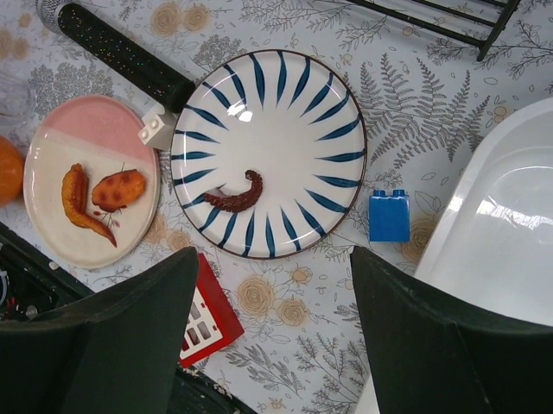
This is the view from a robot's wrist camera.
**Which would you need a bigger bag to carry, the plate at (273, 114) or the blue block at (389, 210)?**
The plate

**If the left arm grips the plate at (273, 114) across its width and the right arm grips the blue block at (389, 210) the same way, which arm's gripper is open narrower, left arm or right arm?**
Right arm

